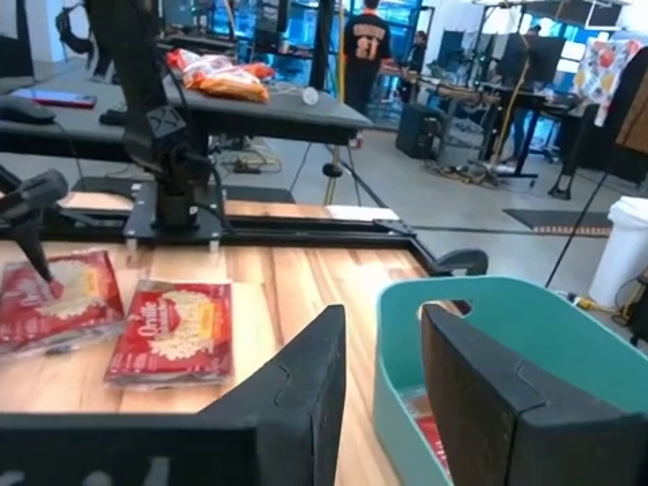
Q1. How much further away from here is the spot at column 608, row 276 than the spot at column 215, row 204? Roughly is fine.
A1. 1.6 metres.

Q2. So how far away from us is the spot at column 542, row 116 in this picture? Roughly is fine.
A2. 4.4 metres.

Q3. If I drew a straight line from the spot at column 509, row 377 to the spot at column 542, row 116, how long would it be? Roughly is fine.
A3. 5.1 metres.

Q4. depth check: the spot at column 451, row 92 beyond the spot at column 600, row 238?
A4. Yes.

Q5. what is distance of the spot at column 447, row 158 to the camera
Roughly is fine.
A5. 4.6 metres.

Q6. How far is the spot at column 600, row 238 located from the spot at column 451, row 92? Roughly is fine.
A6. 2.0 metres.

